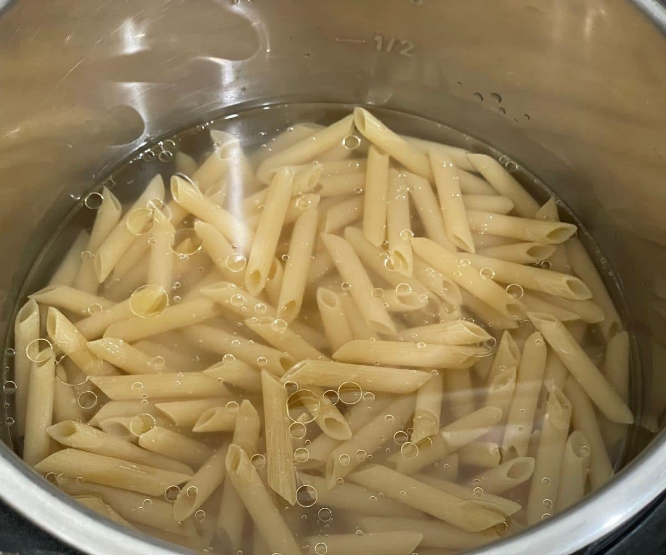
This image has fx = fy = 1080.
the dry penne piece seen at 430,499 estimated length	2 in.
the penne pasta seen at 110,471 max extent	2 in.
